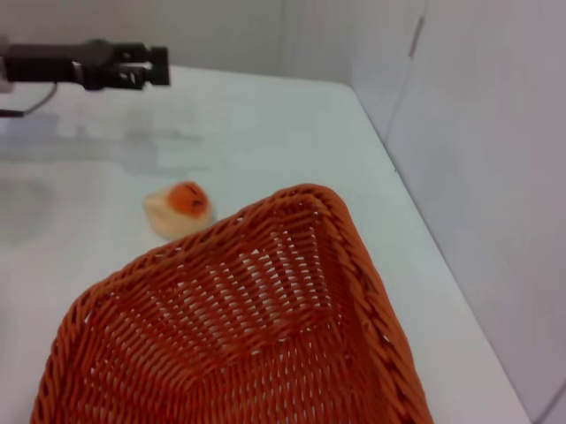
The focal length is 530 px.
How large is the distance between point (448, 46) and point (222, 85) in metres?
0.343

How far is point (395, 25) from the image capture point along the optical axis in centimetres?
64.1

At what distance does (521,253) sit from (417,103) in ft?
0.771

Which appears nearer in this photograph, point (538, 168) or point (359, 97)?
point (538, 168)

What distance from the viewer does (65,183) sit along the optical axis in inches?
21.05

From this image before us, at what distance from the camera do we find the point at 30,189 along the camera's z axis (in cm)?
52.0

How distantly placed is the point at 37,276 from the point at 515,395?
389 mm

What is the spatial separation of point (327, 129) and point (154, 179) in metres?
0.256

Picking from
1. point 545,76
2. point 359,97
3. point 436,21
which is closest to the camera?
point 545,76

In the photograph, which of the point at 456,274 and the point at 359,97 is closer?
the point at 456,274

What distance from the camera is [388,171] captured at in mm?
644

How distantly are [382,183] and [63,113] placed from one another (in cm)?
38.2

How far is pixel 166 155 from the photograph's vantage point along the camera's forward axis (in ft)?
1.973

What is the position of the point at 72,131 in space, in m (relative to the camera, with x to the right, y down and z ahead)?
(-0.243, -0.092, 0.604)

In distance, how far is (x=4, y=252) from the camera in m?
0.452

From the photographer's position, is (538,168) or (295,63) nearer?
(538,168)

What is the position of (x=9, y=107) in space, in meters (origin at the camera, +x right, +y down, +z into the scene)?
(-0.318, -0.121, 0.615)

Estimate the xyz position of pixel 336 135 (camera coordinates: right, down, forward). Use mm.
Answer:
(62, -102, 703)

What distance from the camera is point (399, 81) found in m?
0.633

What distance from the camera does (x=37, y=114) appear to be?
2.033 ft

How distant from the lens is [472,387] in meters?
0.424

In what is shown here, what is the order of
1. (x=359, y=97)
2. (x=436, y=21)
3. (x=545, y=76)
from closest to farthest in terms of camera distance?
(x=545, y=76) < (x=436, y=21) < (x=359, y=97)

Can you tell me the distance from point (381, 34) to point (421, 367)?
16.99 inches
